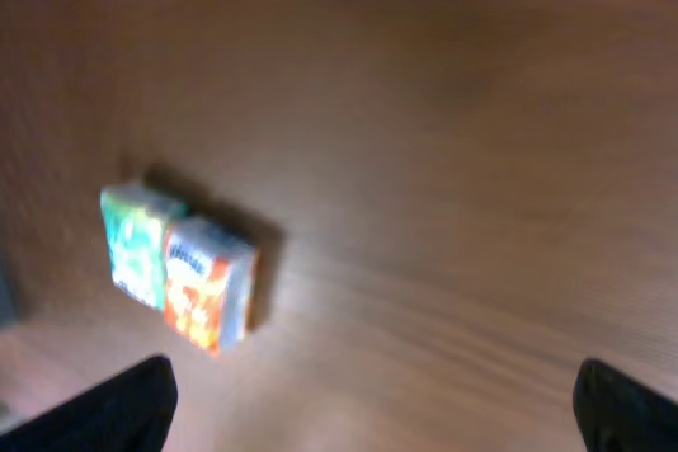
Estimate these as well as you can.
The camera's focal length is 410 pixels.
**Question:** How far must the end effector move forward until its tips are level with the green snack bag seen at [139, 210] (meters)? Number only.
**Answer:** 0.158

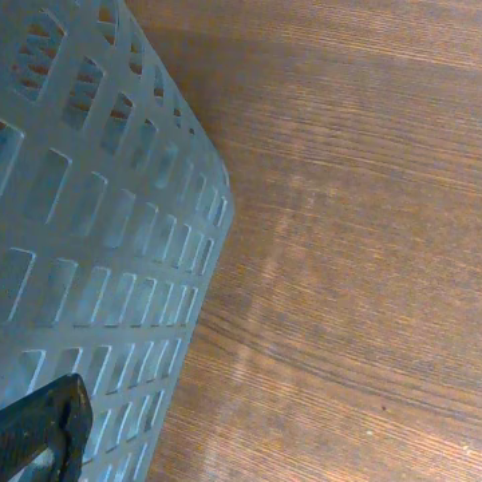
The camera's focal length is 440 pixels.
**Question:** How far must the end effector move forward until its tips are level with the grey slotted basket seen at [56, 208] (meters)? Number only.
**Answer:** 0.078

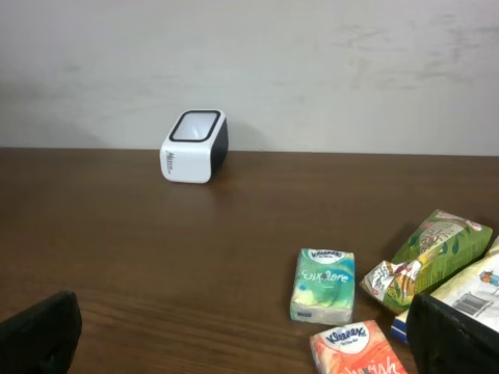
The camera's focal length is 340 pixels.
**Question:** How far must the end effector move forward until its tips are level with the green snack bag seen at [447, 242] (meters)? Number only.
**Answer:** 0.173

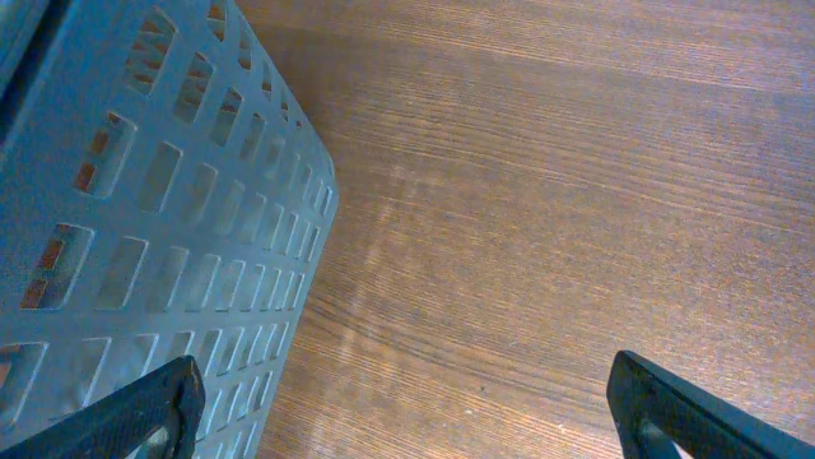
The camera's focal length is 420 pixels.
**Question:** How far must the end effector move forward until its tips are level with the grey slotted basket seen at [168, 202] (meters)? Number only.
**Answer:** 0.077

